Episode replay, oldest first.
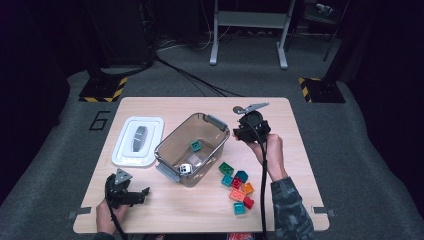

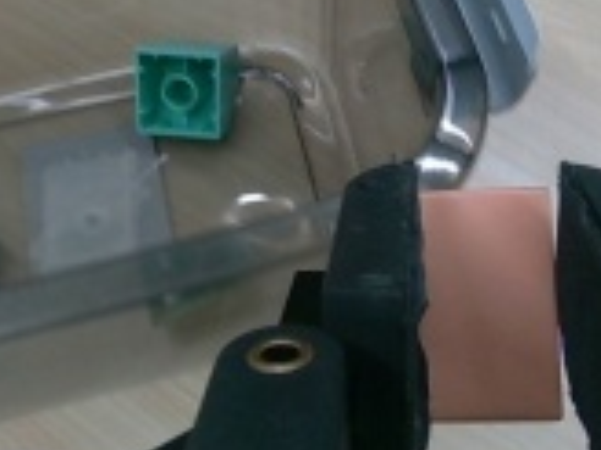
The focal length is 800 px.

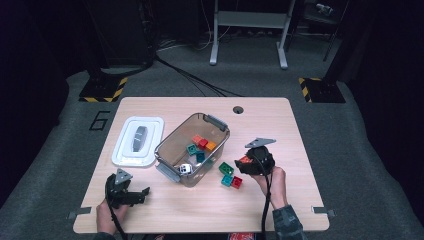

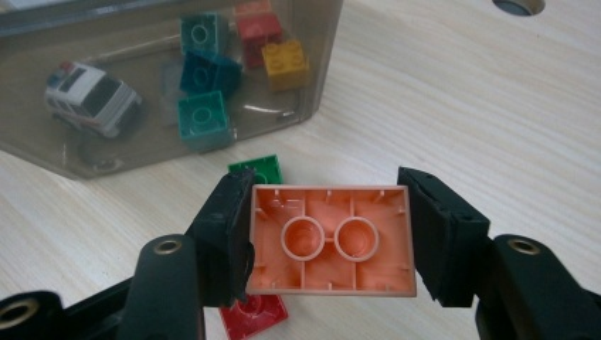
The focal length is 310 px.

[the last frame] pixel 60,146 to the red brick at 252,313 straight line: 5.5 in
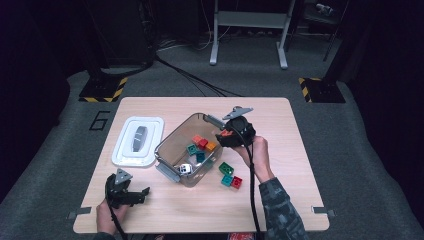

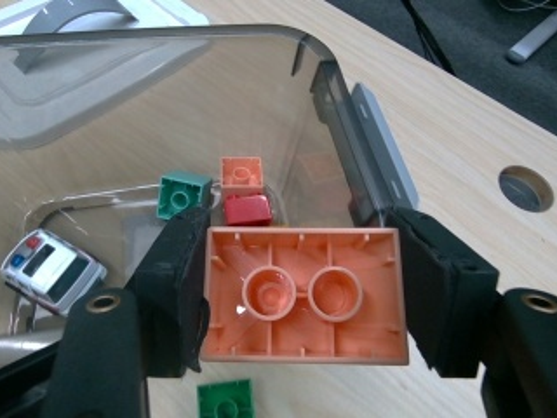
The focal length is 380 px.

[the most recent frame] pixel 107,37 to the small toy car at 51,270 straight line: 5.4 in
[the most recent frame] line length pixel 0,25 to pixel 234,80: 11.6 in
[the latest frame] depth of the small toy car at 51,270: 8.6 in
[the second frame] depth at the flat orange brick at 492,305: 4.0 in
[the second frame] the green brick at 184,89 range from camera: 12.2 in
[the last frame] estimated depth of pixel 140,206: 11.4 in
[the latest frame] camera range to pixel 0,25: 14.3 in
